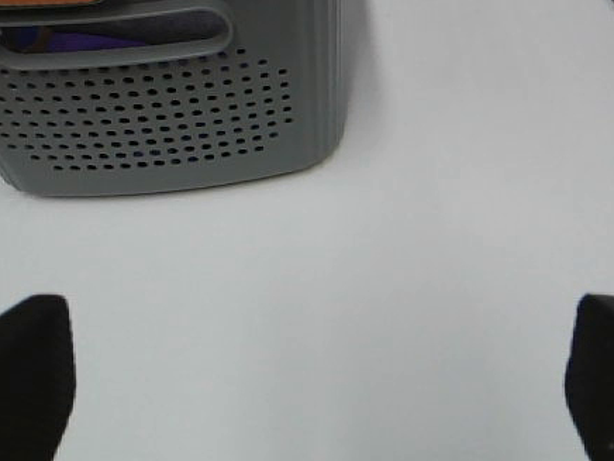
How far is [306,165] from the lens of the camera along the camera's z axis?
44.1cm

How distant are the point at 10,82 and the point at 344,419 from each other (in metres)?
0.240

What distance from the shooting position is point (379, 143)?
457 mm

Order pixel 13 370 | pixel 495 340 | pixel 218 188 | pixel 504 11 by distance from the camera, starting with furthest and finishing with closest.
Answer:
pixel 504 11, pixel 218 188, pixel 495 340, pixel 13 370

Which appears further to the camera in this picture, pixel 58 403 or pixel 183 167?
pixel 183 167

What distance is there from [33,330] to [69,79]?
10.93 inches

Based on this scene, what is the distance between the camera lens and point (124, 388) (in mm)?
378

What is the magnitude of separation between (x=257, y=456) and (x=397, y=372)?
81mm

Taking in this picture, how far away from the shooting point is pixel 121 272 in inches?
16.46

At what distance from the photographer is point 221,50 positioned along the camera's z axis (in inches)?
13.43

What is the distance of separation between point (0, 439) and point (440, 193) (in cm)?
35.7

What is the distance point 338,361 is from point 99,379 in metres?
0.127

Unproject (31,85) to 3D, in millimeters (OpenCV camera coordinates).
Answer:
(-141, -75, 357)

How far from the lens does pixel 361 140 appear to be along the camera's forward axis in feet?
1.510

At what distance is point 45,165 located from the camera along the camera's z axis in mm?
419

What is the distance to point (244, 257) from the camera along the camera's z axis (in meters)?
0.417

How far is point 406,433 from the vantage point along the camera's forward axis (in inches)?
13.92

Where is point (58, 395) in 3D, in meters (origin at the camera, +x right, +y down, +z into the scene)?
(-0.040, 0.026, 0.118)

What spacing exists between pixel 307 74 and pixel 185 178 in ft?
0.362

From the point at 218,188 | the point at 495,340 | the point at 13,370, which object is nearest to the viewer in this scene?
the point at 13,370

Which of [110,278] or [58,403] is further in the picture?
[110,278]

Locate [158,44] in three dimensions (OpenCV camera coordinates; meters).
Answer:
(-0.076, -0.094, 0.348)

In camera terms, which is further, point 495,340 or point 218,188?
point 218,188
